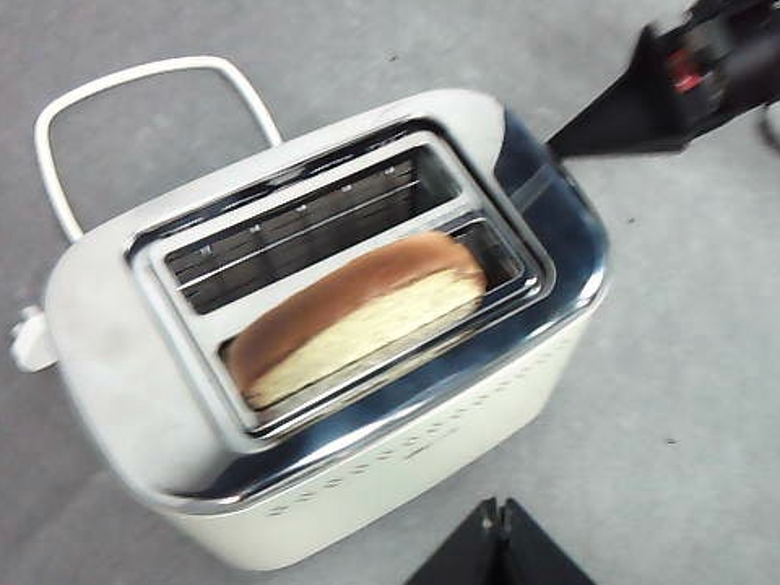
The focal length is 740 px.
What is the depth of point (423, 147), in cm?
38.8
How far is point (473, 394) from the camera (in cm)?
34.9
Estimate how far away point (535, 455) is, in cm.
50.8
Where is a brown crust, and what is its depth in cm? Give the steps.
Pixel: (394, 267)
Endpoints: (226, 356), (468, 252)
Span in pixels = √((468 - 226)² + (356 - 252)²) = 263 px
Physical span ≈ 11.3 cm
Depth = focal length · physical span / span in pixels = 740 · 11.3 / 263 = 31.8 cm
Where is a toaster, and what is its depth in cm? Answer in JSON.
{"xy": [151, 291], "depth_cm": 32.5}
